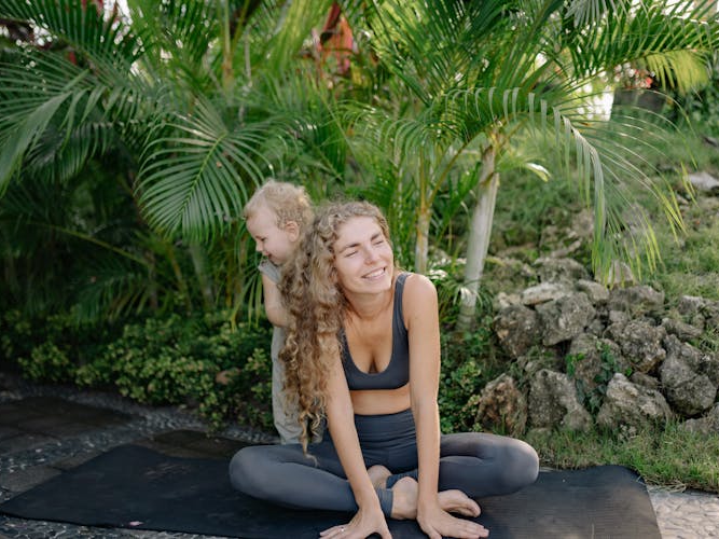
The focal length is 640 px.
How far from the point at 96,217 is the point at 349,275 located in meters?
3.31

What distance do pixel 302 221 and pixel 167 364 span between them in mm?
1763

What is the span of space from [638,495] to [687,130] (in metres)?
4.36

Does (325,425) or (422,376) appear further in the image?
(325,425)

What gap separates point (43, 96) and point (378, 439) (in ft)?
9.00

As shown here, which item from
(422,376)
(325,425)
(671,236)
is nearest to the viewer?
(422,376)

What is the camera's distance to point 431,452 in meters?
2.38

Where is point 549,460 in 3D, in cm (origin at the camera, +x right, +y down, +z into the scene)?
(95, 96, 320)

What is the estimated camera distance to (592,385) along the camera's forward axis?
3.43 metres

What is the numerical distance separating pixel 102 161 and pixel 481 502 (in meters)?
3.48

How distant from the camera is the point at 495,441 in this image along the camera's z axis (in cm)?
258

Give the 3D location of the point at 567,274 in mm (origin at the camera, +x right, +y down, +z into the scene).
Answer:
(1382, 32, 4232)

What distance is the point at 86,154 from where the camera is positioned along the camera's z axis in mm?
4121

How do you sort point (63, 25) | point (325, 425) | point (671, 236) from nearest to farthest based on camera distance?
1. point (325, 425)
2. point (63, 25)
3. point (671, 236)

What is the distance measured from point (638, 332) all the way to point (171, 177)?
264 cm

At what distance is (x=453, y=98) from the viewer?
304cm

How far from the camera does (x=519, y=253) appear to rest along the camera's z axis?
499cm

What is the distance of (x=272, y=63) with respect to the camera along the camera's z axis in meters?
4.16

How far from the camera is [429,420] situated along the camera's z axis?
239cm

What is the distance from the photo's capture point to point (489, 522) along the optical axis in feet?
8.32

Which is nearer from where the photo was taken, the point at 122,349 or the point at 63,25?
the point at 63,25

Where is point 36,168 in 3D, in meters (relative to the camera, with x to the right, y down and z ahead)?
(-2.03, -0.63, 4.02)

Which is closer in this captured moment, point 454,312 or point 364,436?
point 364,436
